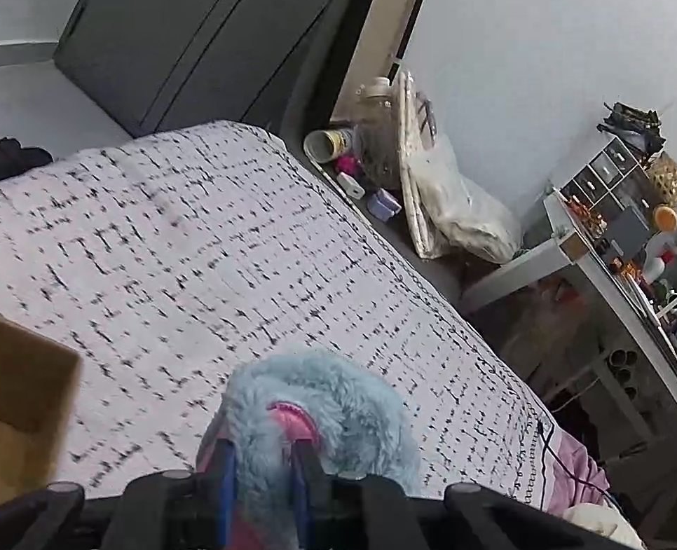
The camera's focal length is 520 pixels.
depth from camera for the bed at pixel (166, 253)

About 46.6cm.

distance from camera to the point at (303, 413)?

About 15.1cm.

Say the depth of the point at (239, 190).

About 60.7cm.

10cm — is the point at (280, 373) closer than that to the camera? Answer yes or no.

No.

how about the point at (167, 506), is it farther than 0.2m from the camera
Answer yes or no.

No.

